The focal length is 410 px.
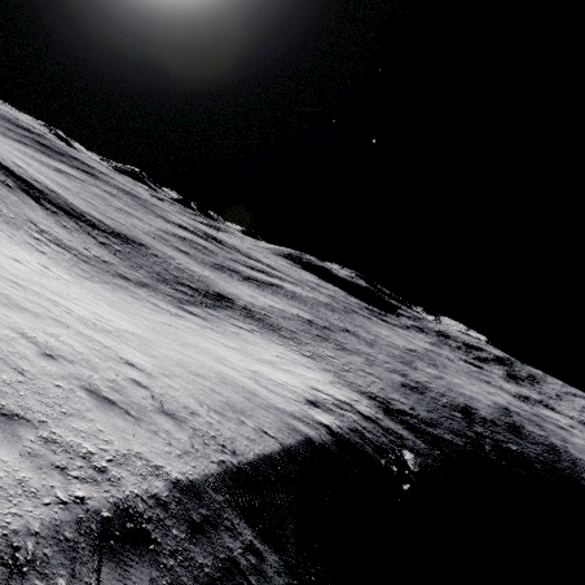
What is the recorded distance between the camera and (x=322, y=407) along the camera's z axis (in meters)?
23.1

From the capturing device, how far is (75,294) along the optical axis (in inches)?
668

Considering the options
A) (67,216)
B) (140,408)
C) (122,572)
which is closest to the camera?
(122,572)

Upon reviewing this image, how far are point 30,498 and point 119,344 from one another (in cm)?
798

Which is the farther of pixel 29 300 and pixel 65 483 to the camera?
pixel 29 300

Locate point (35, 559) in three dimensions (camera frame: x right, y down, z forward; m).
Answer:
(-2.31, 2.41, 3.49)

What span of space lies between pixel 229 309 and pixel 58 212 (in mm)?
19701

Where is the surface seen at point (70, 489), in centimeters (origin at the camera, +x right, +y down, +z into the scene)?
(-253, 225, 446)

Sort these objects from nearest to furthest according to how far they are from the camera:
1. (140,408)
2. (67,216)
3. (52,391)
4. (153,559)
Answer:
(153,559), (52,391), (140,408), (67,216)

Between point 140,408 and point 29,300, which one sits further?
point 29,300

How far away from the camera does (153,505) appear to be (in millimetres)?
5462

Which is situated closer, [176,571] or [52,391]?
[176,571]

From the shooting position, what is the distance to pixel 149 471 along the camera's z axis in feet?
19.8

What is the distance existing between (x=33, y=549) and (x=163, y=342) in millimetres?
13480

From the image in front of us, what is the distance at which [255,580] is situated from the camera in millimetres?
6465

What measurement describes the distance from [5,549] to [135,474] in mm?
2415

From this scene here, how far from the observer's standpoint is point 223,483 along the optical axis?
7.71 m

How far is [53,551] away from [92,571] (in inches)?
19.0

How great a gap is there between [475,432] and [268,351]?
2666 centimetres

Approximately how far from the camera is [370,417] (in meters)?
29.9

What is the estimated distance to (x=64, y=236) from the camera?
1317 inches

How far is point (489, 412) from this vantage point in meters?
57.0

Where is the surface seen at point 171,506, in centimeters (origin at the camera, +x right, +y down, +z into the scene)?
(-176, 310, 580)
